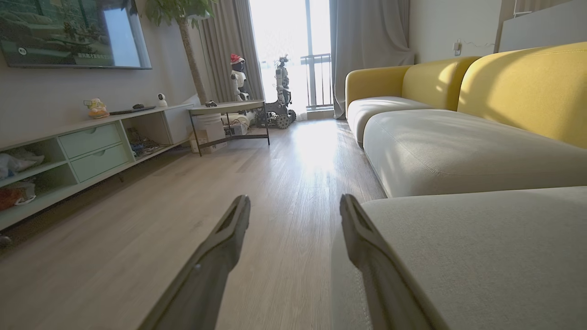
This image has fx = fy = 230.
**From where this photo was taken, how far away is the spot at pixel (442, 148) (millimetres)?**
753

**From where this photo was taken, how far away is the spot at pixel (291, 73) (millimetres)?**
3629

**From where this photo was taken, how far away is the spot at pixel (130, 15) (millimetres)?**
2074

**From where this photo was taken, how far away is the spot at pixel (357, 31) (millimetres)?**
3180

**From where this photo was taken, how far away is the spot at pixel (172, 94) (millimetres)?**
2584

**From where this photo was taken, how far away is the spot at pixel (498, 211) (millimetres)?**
390

